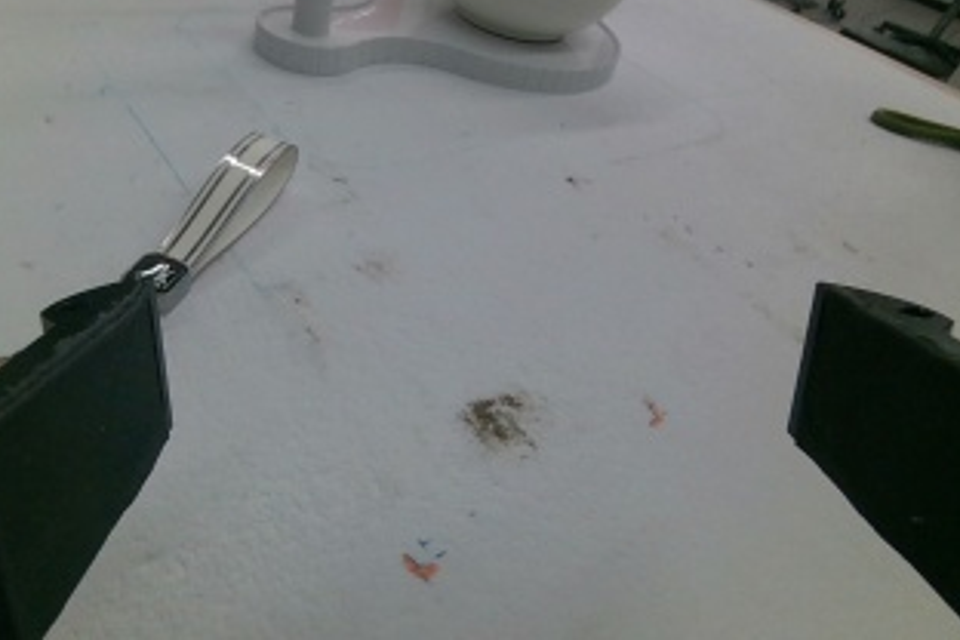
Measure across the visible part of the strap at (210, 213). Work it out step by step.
Physical span ≈ 2.0 cm
Edge pixels: (194, 199), (239, 237)
Span in pixels = √((239 − 194)² + (237 − 199)²) = 59 px
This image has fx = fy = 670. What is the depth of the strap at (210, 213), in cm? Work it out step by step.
Distance from the camera = focal length × physical span / span in pixels = 670 × 2.0 / 59 = 22.7 cm
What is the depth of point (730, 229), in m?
0.32
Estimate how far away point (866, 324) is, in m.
0.08
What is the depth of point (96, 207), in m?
0.24
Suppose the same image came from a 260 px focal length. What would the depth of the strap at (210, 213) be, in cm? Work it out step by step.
Distance from the camera = focal length × physical span / span in pixels = 260 × 2.0 / 59 = 8.8 cm
